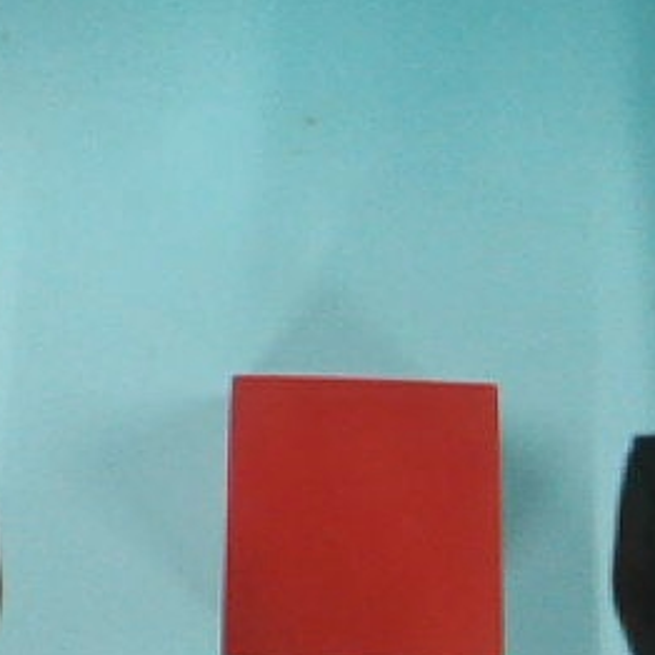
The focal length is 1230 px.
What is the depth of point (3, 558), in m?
0.20
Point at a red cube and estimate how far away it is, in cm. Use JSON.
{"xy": [363, 481], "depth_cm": 15.8}
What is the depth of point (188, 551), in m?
0.20
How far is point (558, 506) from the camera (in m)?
0.20
